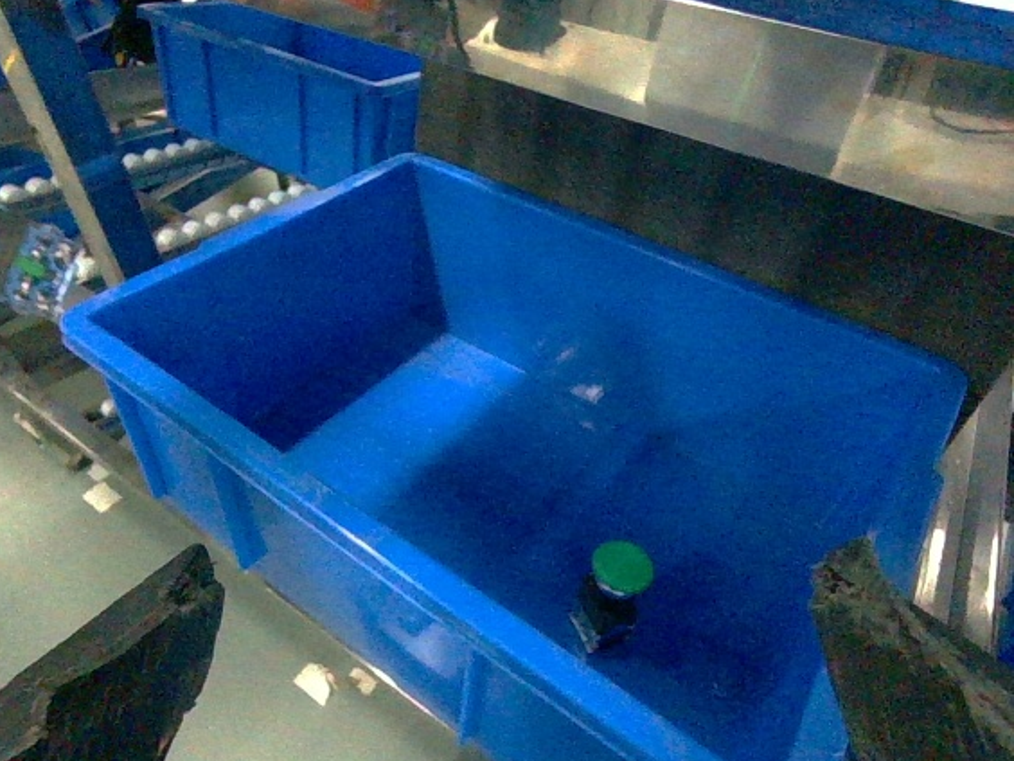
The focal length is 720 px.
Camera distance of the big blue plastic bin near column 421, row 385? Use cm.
65.9 centimeters
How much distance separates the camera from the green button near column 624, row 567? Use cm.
43.9 centimeters
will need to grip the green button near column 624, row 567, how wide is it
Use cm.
3.5 centimeters
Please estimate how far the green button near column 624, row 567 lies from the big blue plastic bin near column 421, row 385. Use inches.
11.2 inches
